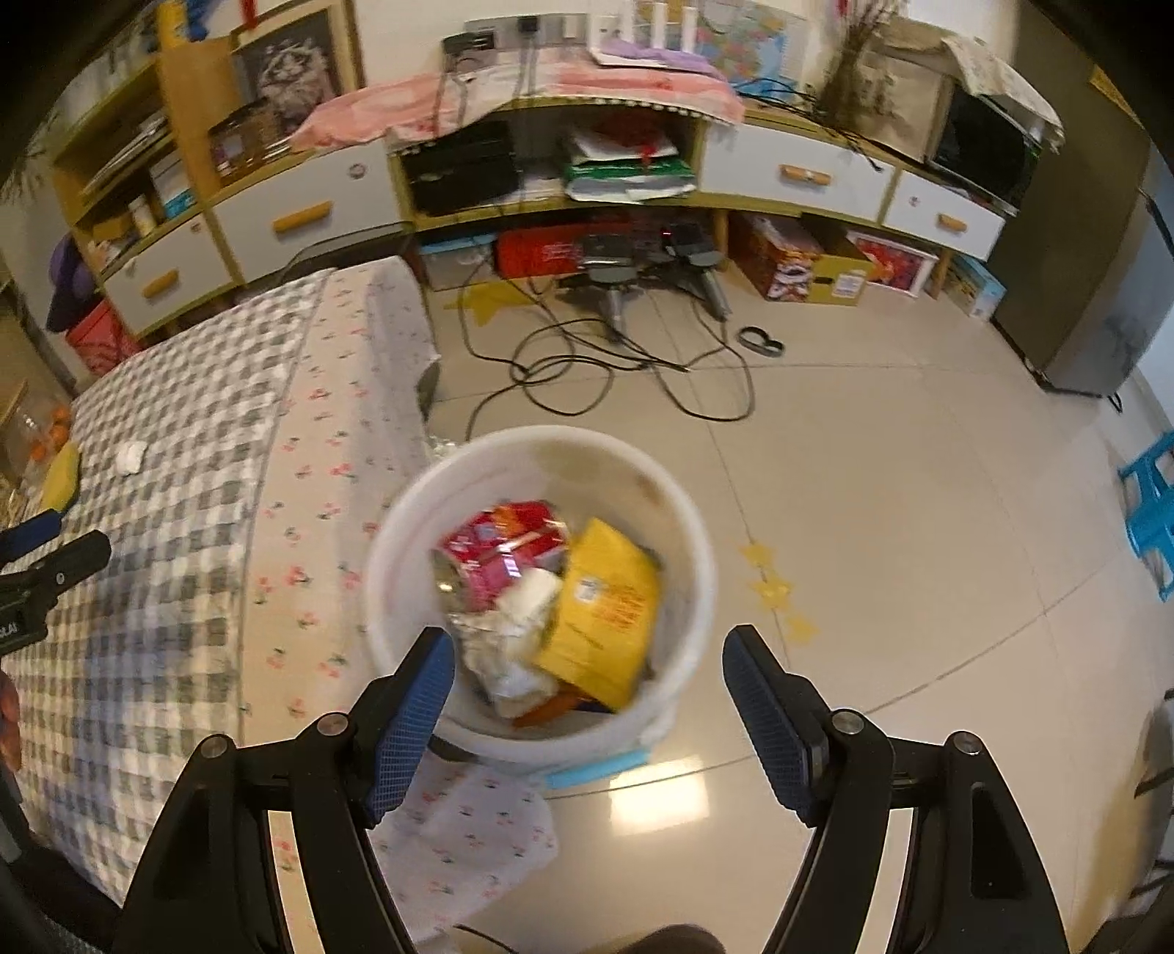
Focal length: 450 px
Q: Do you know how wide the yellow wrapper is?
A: roughly 2.3 inches
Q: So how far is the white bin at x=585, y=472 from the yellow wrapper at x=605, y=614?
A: I get 3.4 inches.
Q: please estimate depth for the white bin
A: It's roughly 11.0 inches from the lens.
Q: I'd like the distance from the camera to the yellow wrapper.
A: It's about 10.3 inches away.
